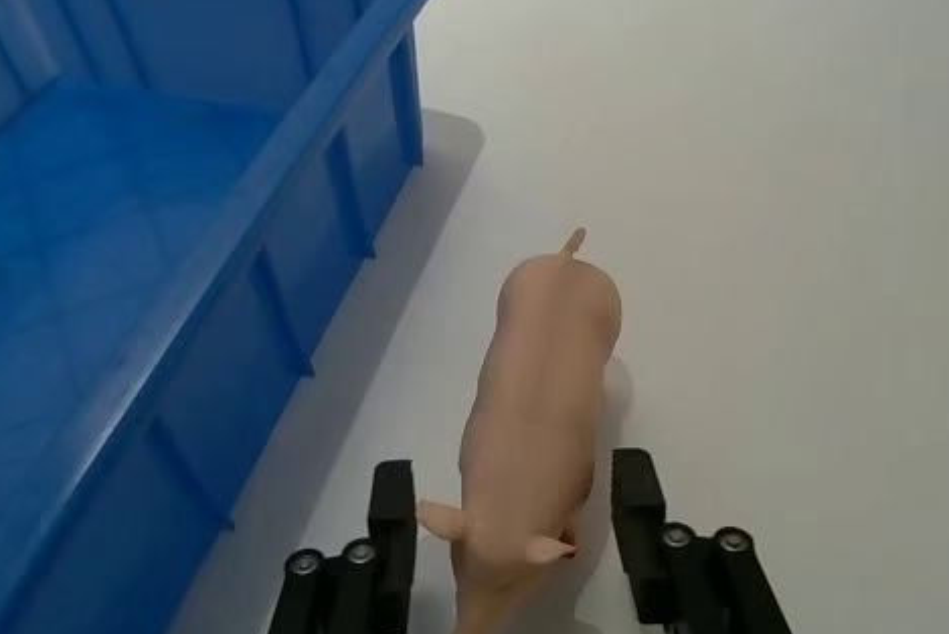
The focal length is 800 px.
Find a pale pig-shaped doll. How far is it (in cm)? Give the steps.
Pixel: (533, 385)
Edge pixels: (466, 427), (595, 454)
Size in pixels = √((595 − 466)² + (454 − 427)²) = 132 px
Real size ≈ 2.7 cm
Distance from the camera = focal length × real size ÷ size in pixels = 800 × 2.7 ÷ 132 = 16.4 cm
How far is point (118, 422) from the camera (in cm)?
13.6
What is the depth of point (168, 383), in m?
0.147
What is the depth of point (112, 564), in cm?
15.1
